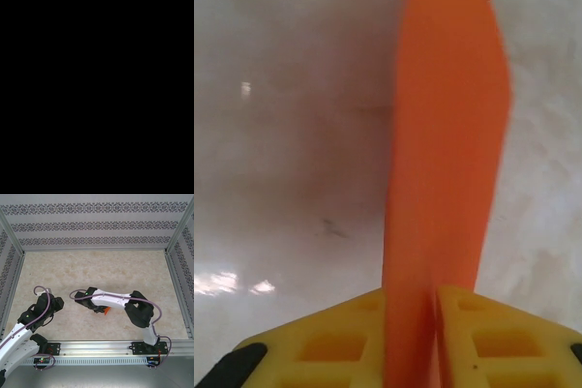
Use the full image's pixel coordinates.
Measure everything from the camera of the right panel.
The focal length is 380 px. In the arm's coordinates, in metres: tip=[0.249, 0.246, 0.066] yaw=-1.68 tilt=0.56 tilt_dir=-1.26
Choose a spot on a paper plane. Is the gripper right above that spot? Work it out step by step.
Paper plane: at (446, 117)
Spot straight below the gripper: (342, 222)
Offset right in the picture ≈ 0.047 m
Offset up in the picture ≈ 0.036 m
Picture right, in the arm's axes = (cos(yaw), sin(yaw)) = (cos(-1.68), sin(-1.68)) = (-0.109, -0.994)
Picture up, in the arm's axes = (-sin(yaw), cos(yaw)) = (0.994, -0.109)
Move = offset right · picture right + offset up · picture up = 0.047 · (-0.109, -0.994) + 0.036 · (0.994, -0.109) = (0.031, -0.051) m
Goal = tip + move = (0.249, 0.246) + (0.031, -0.051) = (0.280, 0.195) m
Distance to move = √(0.031² + (-0.051)²) = 0.060 m
Lined up (within 0.02 m)? 0.060 ≥ 0.02, so no
